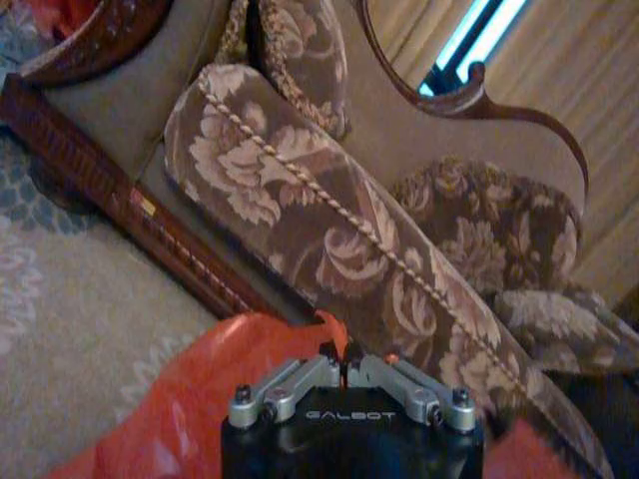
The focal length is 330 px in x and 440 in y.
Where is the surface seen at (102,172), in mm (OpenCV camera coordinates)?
(-472, -110, 683)

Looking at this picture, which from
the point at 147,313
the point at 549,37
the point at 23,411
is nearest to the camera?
the point at 23,411

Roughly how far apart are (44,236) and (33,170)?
0.148 meters

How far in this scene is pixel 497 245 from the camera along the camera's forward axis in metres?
1.309

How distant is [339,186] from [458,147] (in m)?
1.057

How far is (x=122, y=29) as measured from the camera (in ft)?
1.978

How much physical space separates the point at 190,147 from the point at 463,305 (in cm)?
62.4

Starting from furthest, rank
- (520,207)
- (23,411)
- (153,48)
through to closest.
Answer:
(520,207) → (153,48) → (23,411)

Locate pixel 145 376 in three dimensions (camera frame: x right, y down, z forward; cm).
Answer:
(-35.0, 19.8, 62.8)

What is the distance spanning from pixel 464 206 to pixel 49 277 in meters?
1.269

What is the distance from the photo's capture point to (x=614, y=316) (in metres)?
1.291

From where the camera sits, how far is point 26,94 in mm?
645

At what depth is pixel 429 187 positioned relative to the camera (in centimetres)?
126.6

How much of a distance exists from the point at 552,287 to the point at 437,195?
630mm

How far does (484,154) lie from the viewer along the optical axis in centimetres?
150.3

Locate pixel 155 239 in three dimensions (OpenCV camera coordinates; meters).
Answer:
(-0.378, -0.003, 0.720)

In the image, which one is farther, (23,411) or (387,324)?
(387,324)

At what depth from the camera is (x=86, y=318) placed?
2.037ft

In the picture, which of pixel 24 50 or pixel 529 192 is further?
pixel 529 192

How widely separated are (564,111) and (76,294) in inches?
98.43

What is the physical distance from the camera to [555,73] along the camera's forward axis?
6.383ft

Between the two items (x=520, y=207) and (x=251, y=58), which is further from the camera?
(x=520, y=207)

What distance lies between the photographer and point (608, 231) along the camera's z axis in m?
2.256
